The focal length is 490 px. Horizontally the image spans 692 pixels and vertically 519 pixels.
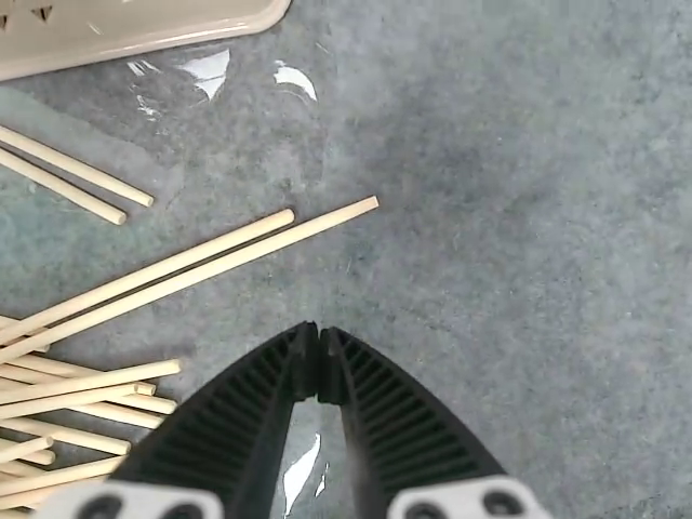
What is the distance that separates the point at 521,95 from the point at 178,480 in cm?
18.1

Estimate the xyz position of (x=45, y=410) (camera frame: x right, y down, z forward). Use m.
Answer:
(-0.128, 0.062, 0.201)

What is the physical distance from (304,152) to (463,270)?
81 millimetres

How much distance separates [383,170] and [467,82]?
4.8 centimetres

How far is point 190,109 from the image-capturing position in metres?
0.202

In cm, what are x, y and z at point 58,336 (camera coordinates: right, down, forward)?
(-12.2, 3.1, 20.0)

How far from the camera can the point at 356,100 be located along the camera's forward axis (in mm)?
199

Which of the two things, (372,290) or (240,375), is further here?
(372,290)

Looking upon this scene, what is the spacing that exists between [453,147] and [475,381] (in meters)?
0.095

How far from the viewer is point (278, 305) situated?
0.201 m

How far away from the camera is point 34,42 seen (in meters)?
0.184

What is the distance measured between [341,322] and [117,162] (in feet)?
0.374

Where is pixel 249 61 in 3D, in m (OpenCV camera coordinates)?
(-0.044, -0.082, 0.200)

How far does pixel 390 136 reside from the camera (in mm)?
198

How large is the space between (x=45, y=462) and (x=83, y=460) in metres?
0.015

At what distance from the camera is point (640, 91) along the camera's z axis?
19.4cm

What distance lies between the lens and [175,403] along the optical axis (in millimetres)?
202

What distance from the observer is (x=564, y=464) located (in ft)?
0.645

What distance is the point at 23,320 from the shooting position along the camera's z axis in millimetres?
201

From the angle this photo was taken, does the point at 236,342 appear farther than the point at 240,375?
Yes
